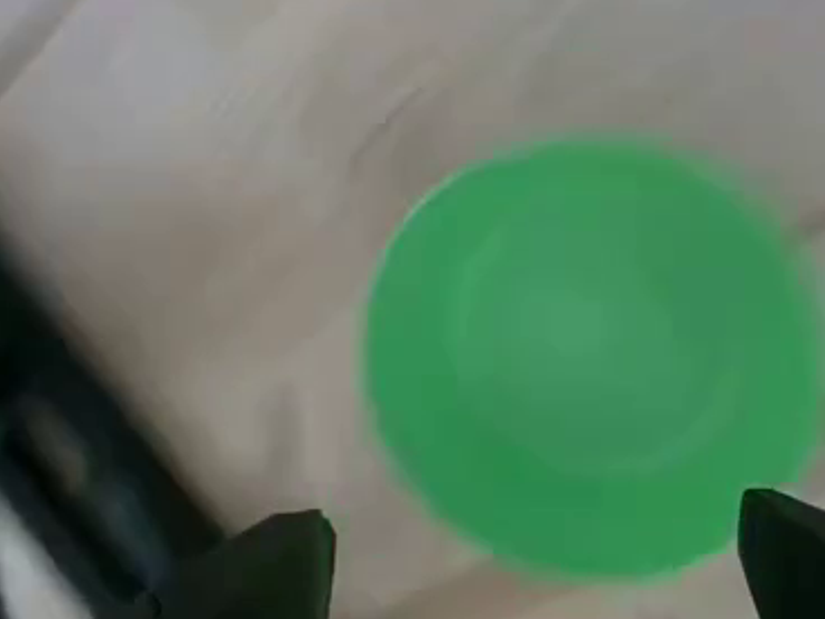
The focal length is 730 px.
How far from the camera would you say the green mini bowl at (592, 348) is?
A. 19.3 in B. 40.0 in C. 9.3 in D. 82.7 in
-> C.
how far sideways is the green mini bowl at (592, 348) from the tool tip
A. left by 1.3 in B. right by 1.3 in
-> B.
